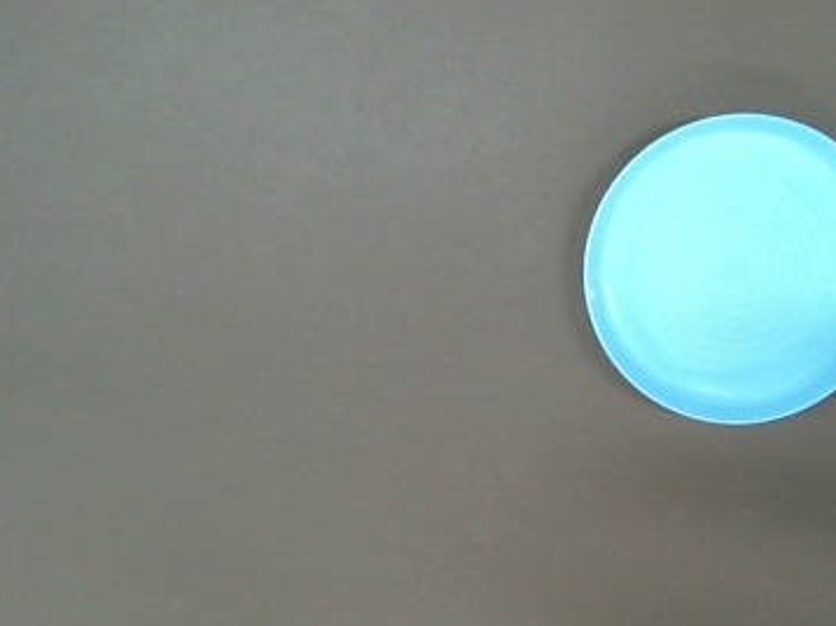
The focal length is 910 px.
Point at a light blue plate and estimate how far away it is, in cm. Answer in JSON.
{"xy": [741, 258], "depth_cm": 55.2}
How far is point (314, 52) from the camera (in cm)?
55.7
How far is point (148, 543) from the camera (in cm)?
62.3
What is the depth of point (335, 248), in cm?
57.7
